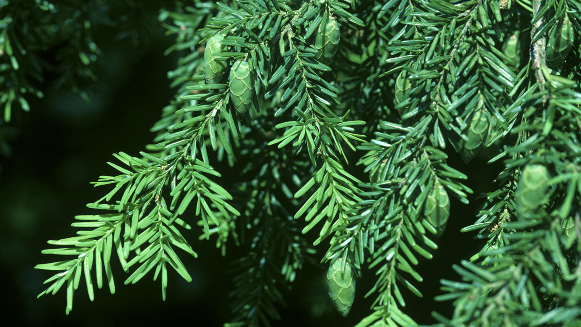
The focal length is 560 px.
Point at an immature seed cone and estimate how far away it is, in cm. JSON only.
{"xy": [341, 286], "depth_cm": 18.4}
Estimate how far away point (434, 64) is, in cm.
18.2
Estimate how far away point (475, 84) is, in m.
0.179
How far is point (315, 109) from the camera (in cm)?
19.4
